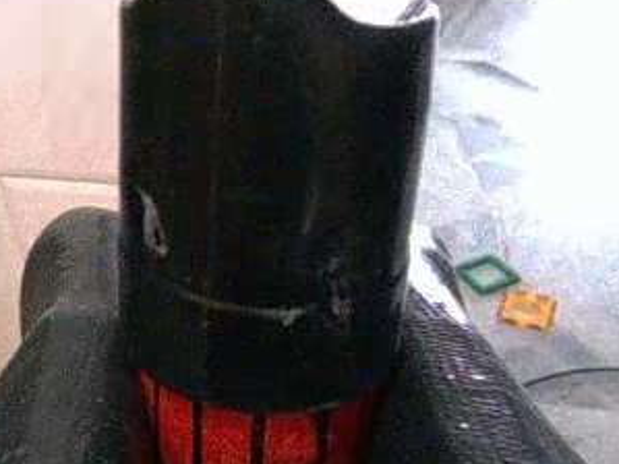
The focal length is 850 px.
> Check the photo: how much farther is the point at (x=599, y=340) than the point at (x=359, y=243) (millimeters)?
1083
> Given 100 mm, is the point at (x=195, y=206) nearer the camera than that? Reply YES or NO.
YES
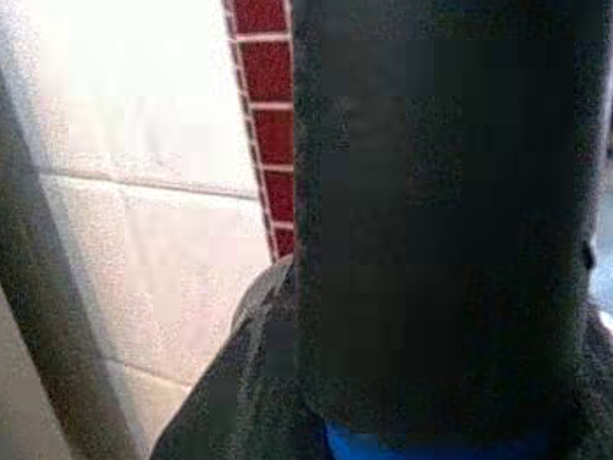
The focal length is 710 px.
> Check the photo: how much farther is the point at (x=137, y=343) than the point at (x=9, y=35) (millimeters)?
114
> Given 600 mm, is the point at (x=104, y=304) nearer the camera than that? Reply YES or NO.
NO
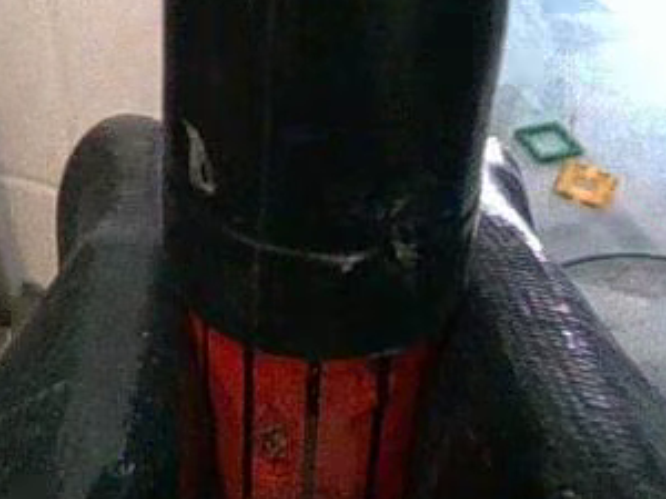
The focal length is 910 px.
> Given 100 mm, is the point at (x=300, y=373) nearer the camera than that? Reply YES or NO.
YES
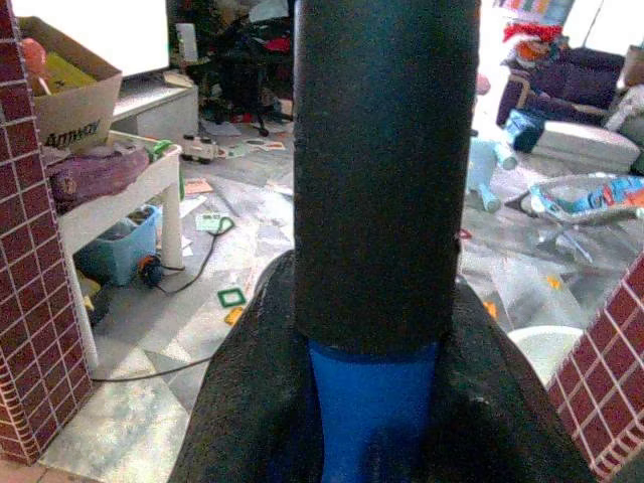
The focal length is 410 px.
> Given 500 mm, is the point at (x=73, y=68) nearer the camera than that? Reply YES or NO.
NO
